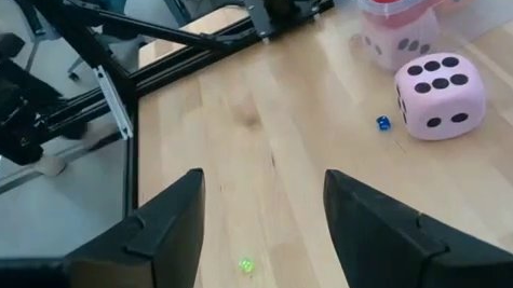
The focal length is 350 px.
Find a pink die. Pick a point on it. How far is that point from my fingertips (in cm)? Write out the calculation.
Where the fingertips would meet: pixel (269, 184), depth ≈ 10.9 cm
Pink die: pixel (440, 88), depth ≈ 39.3 cm
Forward = object depth - fingertip depth = 39.3 - 10.9 = 28.4 cm
Right of the fingertips ≈ 22.0 cm
Down from the fingertips ≈ -5.9 cm
Total distance = √(forward² + right² + down²) = √(28.4² + 22.0² + (-5.9)²) = 36.4 cm
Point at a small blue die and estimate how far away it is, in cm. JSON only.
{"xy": [382, 121], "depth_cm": 47.7}
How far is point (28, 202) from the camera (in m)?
2.002
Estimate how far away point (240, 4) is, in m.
0.808
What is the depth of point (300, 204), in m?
0.460
